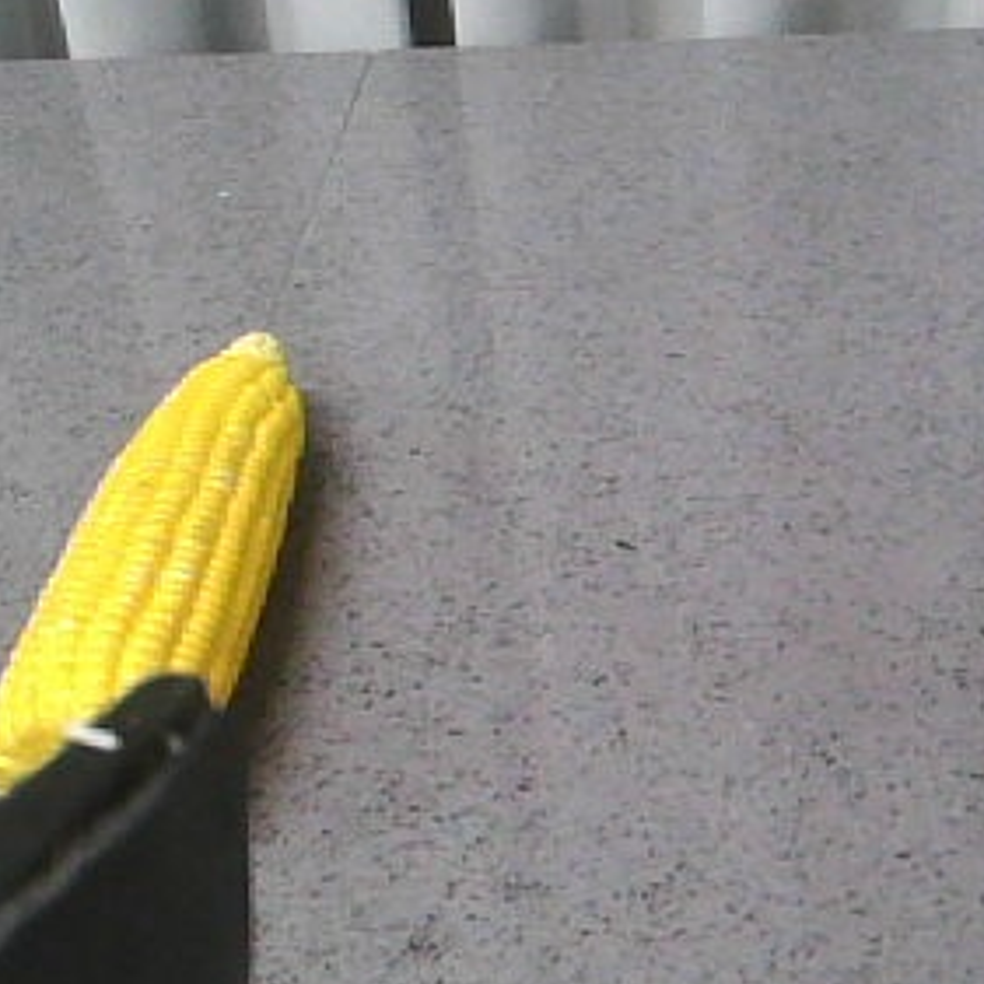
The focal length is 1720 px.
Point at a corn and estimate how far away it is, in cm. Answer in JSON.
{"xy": [159, 583], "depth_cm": 39.0}
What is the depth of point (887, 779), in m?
0.395
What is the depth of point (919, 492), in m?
0.486
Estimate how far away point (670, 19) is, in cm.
79.2
